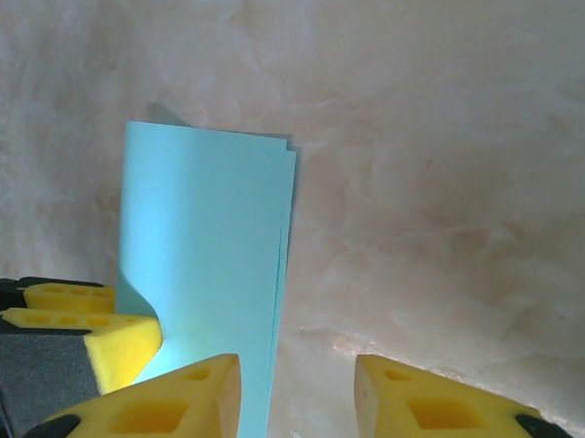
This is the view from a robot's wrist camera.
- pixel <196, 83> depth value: 0.166 metres
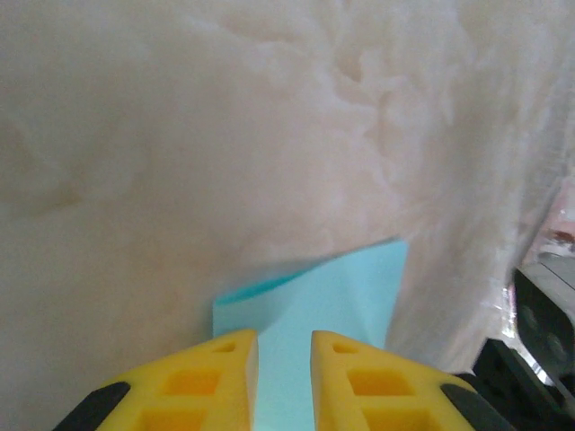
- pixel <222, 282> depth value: 0.096 metres
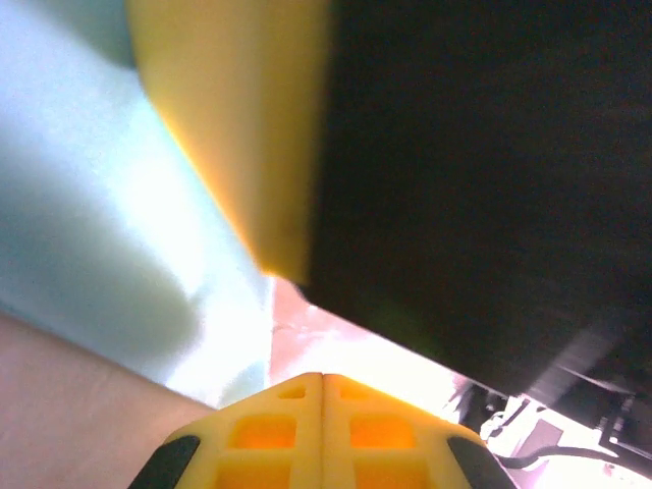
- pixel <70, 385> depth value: 0.065 metres
